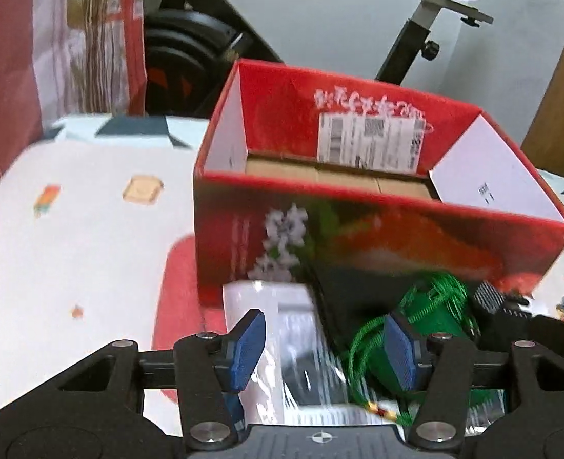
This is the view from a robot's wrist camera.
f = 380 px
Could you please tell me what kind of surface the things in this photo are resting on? They are resting on a white tabletop surface with small coloured patterns on it.
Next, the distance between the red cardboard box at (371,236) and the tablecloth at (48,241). approximately 30.2 cm
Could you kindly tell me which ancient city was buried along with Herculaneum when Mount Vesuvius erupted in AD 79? Pompeii
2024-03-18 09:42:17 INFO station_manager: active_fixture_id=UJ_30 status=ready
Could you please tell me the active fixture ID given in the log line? The active fixture ID is UJ_30.
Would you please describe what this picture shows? A gripper with blue pads on its fingers is in front of an open red cardboard box, with a pale packet and some green cord close by on a white patterned surface.
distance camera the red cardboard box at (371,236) approximately 25.2 cm
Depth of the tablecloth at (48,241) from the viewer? approximately 32.9 cm
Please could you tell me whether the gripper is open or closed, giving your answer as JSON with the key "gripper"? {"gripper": "open"}
